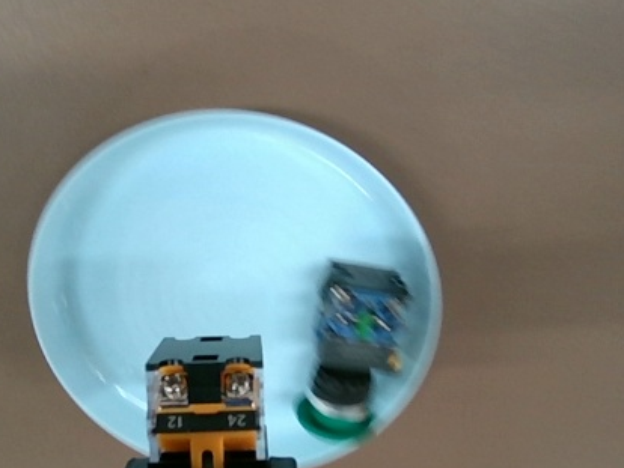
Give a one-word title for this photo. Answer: Components
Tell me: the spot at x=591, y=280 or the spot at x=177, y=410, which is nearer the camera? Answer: The spot at x=177, y=410
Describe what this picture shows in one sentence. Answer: A pale blue-white plate sits on a brown surface with a blurry green-capped electrical part on it, while another electrical part in black and orange appears at the bottom edge of the view.
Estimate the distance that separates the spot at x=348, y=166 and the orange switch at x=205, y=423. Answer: ~137 millimeters
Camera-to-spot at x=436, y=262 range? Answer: ~273 millimeters
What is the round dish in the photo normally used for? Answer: It is normally used for serving or holding food.
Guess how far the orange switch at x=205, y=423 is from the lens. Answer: ~138 millimeters
